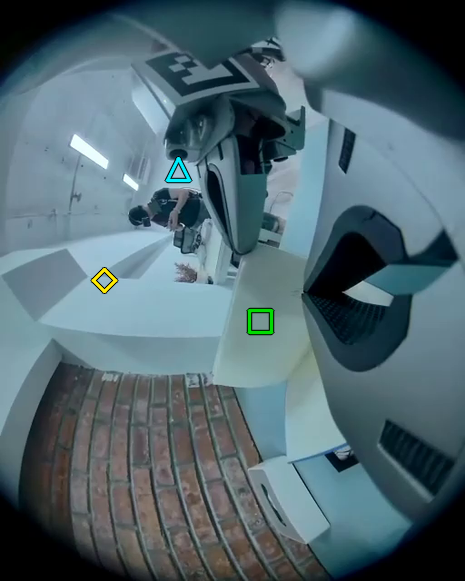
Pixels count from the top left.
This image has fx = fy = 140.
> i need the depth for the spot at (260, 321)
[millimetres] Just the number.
158
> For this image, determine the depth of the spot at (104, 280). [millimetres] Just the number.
544
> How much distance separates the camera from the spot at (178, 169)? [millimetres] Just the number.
3790
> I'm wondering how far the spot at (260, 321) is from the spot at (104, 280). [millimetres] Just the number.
787
